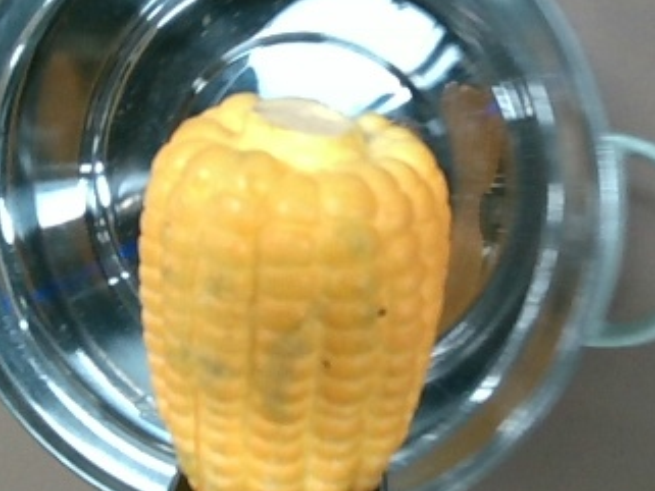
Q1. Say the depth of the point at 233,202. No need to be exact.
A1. It's roughly 10cm from the lens.

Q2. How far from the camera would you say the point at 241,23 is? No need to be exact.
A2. The camera is 32cm from the point at 241,23.

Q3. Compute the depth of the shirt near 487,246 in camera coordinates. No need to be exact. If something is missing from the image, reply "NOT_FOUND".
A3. NOT_FOUND

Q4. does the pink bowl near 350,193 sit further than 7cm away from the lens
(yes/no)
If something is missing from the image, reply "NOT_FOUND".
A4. NOT_FOUND

